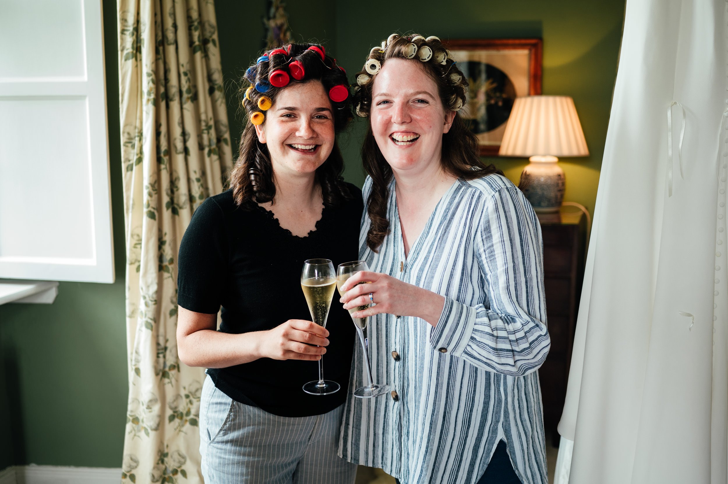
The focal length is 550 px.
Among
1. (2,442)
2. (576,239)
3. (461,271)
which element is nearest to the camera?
(461,271)

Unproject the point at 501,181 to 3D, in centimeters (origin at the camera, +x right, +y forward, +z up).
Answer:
(32, 131, 14)

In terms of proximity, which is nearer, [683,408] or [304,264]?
[683,408]

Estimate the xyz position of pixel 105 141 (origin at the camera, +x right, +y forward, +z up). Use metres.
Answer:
(-1.01, 2.15, 0.39)

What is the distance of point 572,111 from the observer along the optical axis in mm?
3553

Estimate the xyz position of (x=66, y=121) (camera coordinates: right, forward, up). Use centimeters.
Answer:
(-118, 219, 48)

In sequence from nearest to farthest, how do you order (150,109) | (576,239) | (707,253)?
1. (707,253)
2. (150,109)
3. (576,239)

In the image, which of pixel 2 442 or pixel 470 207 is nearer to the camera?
pixel 470 207

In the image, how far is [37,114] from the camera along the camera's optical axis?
2.21 meters

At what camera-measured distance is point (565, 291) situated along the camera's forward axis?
123 inches

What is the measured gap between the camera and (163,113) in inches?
85.4

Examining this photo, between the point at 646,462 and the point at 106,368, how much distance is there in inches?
88.1

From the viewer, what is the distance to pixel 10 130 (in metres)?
2.23

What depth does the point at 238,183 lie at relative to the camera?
150 centimetres

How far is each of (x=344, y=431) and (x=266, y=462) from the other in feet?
0.71

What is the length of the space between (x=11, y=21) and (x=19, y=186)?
650 mm

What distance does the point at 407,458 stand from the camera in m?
1.36

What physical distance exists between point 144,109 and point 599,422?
1.87m

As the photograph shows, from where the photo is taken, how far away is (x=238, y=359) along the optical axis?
1.36 meters

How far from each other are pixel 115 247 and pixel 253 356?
1.38m

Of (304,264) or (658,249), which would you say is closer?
(658,249)

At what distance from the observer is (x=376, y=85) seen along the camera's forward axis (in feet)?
4.75

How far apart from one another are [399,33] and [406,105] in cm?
301
